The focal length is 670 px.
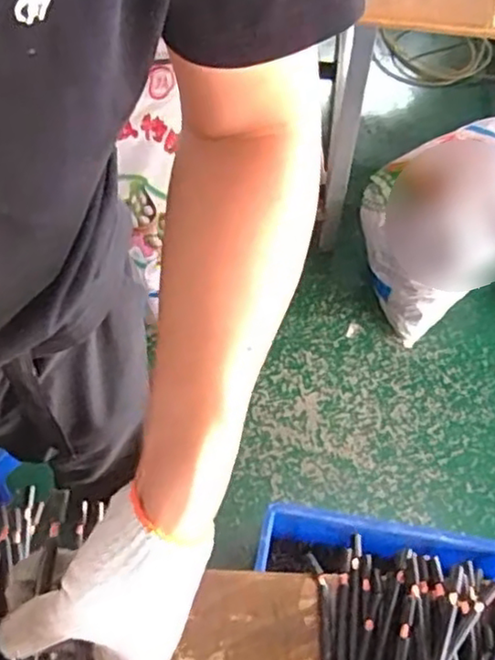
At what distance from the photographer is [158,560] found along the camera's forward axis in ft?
1.22

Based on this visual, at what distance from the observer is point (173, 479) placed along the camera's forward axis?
1.232ft

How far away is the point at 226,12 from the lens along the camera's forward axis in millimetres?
298

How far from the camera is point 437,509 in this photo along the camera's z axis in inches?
55.09

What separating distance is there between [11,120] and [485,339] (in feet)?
4.90

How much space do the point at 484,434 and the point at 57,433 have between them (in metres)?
1.12

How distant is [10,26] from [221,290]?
0.18 meters

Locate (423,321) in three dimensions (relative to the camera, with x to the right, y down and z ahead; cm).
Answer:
(41.8, -2.0, 157.0)

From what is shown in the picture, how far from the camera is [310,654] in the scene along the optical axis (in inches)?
21.39

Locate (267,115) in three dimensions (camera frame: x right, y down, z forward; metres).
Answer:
(0.012, -0.122, 0.378)

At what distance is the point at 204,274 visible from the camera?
1.292 ft

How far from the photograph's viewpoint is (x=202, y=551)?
389mm

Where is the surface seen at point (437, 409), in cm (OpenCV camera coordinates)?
(42.9, 17.7, 149.1)

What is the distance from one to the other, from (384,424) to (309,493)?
231 millimetres

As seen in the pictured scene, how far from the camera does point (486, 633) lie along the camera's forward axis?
20.72 inches

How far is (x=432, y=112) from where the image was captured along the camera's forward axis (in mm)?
2190
